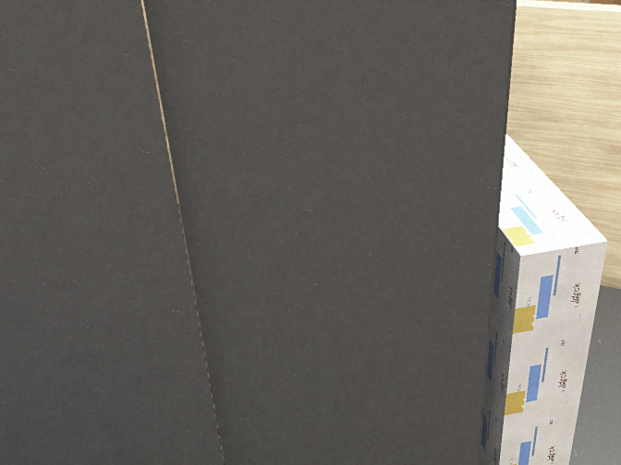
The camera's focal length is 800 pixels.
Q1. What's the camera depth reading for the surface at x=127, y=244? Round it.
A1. Maybe 46 cm.

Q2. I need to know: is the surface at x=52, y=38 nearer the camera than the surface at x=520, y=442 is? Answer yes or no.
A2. Yes

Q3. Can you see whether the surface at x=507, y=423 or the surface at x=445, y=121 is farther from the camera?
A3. Probably the surface at x=507, y=423.

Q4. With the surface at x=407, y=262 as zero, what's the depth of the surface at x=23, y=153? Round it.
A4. About -9 cm.

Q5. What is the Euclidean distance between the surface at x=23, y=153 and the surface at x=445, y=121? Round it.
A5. Roughly 23 cm.

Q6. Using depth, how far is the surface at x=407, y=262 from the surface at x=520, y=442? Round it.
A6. 22 cm or so.

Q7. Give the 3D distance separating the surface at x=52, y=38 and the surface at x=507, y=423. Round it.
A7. About 43 cm.

